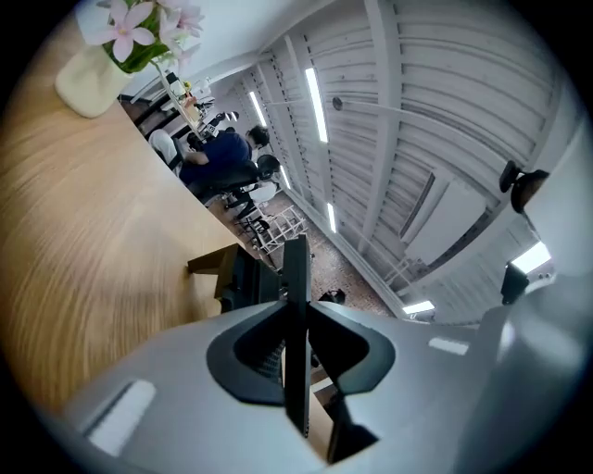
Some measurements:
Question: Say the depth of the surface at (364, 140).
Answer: 6.5 feet

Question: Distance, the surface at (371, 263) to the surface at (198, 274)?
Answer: 16.0 feet

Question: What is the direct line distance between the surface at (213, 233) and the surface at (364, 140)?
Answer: 8.9 feet

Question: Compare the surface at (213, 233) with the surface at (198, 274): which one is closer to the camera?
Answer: the surface at (198, 274)

